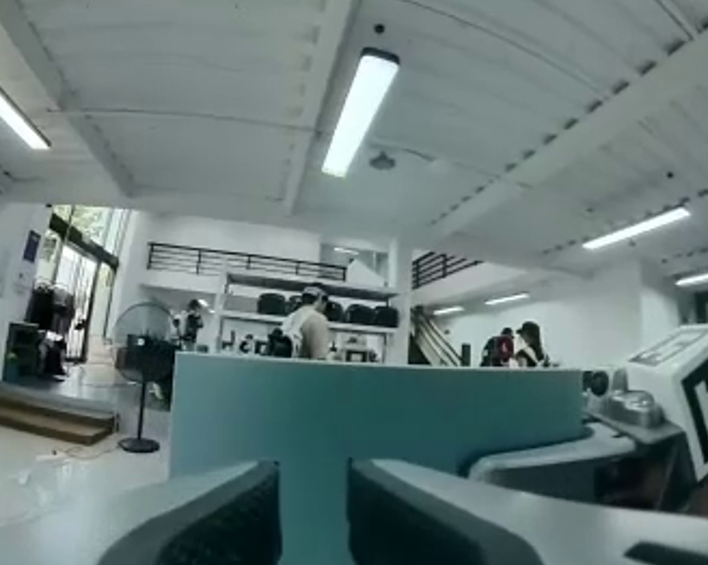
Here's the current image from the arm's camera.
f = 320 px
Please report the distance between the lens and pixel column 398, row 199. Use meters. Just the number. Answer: 3.664
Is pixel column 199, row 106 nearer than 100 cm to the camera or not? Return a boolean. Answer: false
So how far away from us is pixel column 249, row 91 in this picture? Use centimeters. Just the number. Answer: 209.9
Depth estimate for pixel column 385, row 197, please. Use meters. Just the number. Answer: 3.612
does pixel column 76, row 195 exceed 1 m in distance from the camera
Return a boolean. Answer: true
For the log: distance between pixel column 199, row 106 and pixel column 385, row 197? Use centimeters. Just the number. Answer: 211.2
